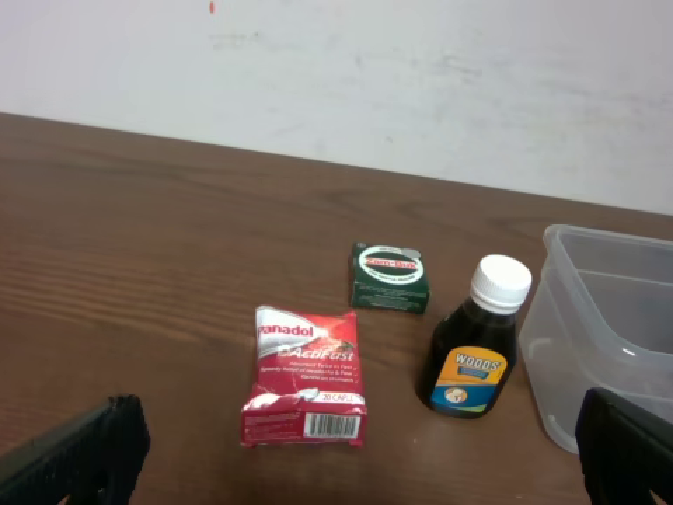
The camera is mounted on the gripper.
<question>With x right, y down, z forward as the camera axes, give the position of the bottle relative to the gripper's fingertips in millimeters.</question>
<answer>(70, 30, 172)</answer>
